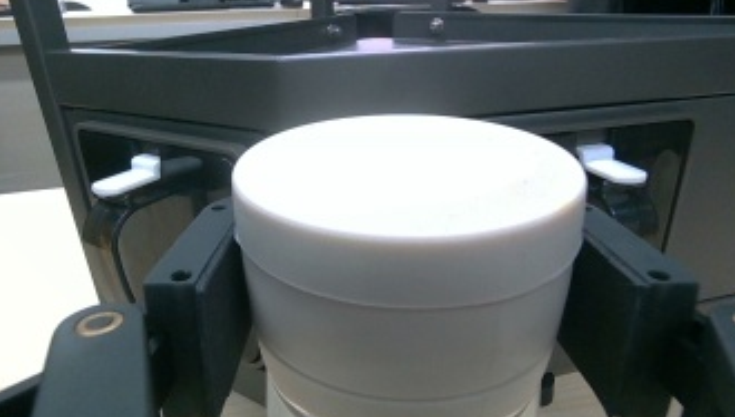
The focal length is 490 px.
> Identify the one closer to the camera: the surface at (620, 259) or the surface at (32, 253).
surface at (620, 259)
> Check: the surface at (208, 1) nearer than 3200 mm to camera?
yep
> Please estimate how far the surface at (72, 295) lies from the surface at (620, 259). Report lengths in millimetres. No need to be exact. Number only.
350
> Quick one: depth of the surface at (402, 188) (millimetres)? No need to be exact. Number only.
74
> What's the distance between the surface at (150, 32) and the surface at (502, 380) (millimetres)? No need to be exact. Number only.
1529
